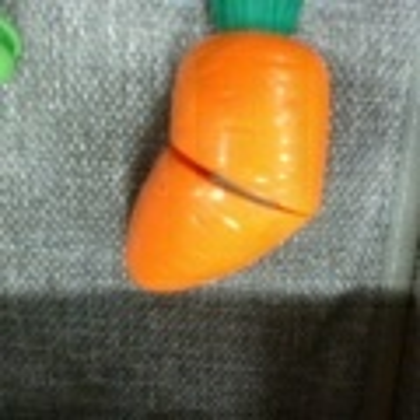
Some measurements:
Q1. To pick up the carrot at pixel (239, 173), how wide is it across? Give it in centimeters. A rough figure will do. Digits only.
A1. 3

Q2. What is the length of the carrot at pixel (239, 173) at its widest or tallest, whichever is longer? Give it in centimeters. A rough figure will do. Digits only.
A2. 5

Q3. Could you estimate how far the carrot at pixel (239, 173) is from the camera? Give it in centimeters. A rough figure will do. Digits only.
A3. 11

